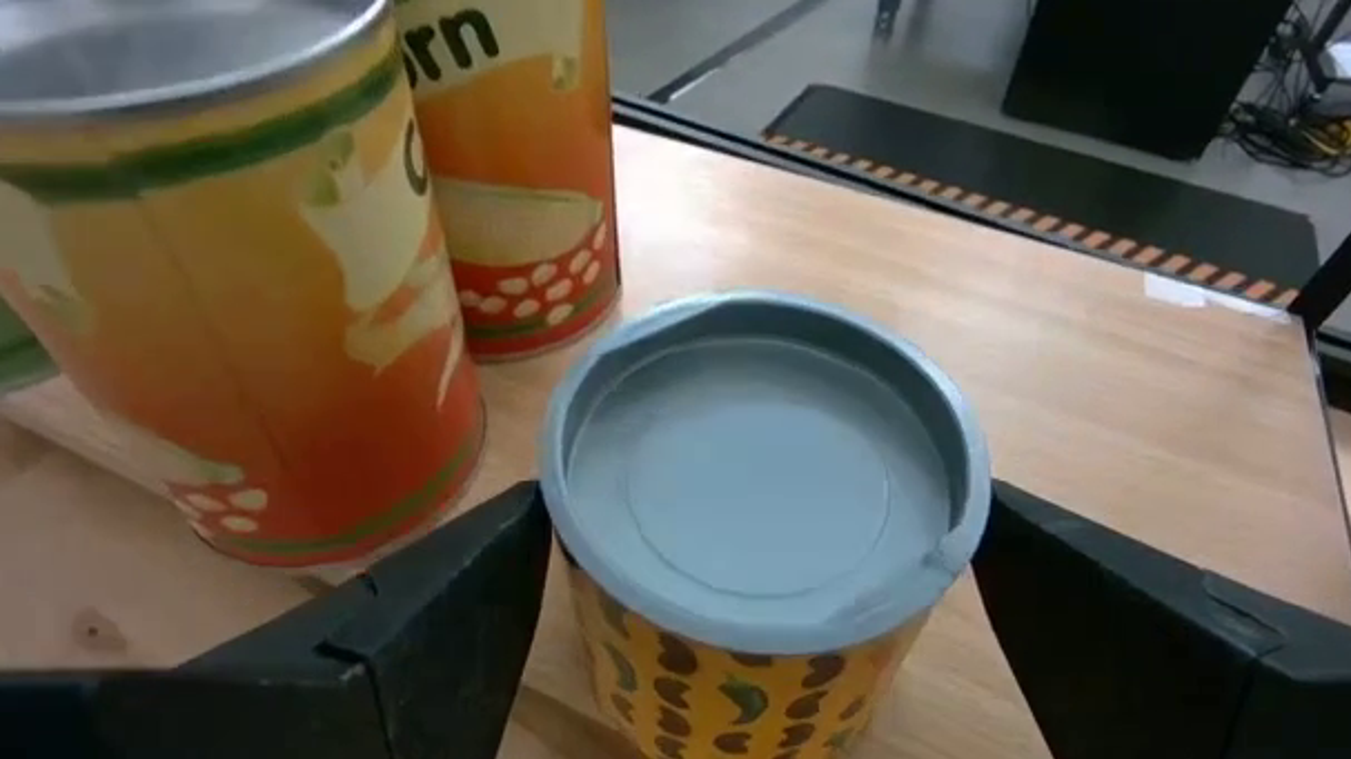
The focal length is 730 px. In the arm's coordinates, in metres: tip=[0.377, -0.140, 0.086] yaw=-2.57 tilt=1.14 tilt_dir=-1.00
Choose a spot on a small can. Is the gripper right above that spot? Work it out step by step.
Small can: pixel (757, 481)
Where the gripper would land: (773, 526)
Gap right in the image ~ -0.003 m
Gap up in the image ~ 0.002 m
Image right, in the arm's axes = (cos(yaw), sin(yaw)) = (cos(-2.57), sin(-2.57)) = (-0.841, -0.541)
Image up, in the arm's axes = (-sin(yaw), cos(yaw)) = (0.541, -0.841)
Move = gap right * image right + gap up * image up = -0.003 * (-0.841, -0.541) + 0.002 * (0.541, -0.841) = (0.004, 0.000) m
New position = tip + move = (0.377, -0.140) + (0.004, 0.000) = (0.381, -0.140) m
Length of the move = sqrt(0.004**2 + 0.000**2) = 0.004 m
Lined up (within 0.02 m)? 0.004 < 0.02, so yes
